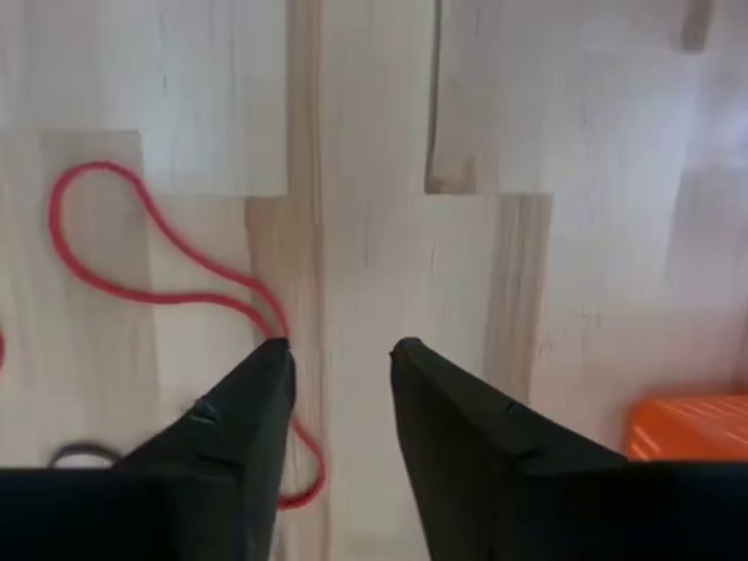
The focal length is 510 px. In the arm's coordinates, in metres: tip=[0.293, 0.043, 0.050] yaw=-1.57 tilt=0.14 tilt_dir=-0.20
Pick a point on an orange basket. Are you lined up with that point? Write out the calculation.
Orange basket: pixel (717, 427)
Going straight down, the gripper lands at: (327, 292)
Gap right in the picture: about 0.122 m
Gap up in the picture: about -0.038 m
Picture right, in the arm's axes = (cos(yaw), sin(yaw)) = (cos(-1.57), sin(-1.57)) = (0.001, -1.000)
Picture up, in the arm's axes = (-sin(yaw), cos(yaw)) = (1.000, 0.001)
Move = gap right * picture right + gap up * picture up = 0.122 * (0.001, -1.000) + (-0.038) * (1.000, 0.001) = (-0.038, -0.122) m
New position = tip + move = (0.293, 0.043) + (-0.038, -0.122) = (0.255, -0.079) m
Length of the move = sqrt((-0.038)^2 + (-0.122)^2) = 0.128 m
Lined up (within 0.02 m)? 0.128 >= 0.02, so no
